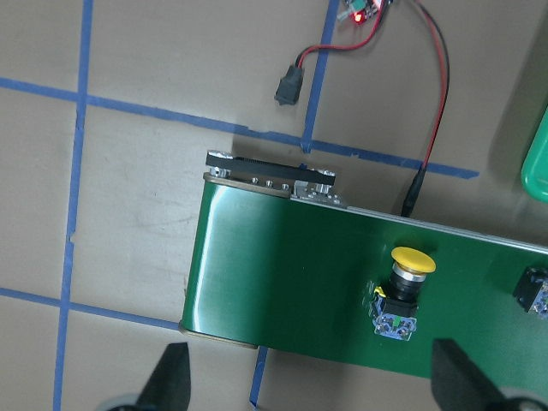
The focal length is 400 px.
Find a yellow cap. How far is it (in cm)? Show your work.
Position in the image: (413, 260)
Edge pixels: (391, 252), (435, 266)
Size in pixels = √((435 - 391)² + (266 - 252)²) = 46 px
True size ≈ 3.9 cm
Distance = focal length · true size / size in pixels = 400 · 3.9 / 46 = 33.9 cm
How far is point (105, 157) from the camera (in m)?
0.425
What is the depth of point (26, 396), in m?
0.495
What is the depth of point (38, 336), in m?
0.476
